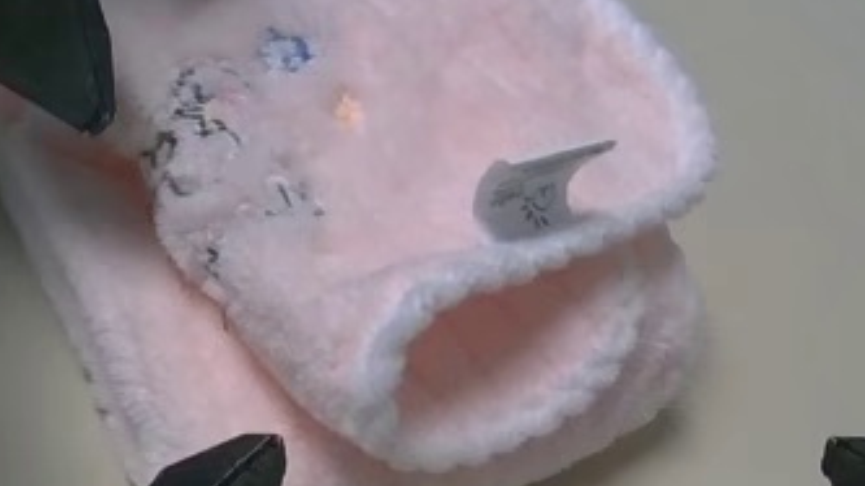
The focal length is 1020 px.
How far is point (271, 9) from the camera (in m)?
0.225
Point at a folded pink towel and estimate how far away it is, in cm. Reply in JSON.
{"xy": [377, 274], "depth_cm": 19.0}
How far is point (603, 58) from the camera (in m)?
0.245
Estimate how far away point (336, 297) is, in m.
0.186
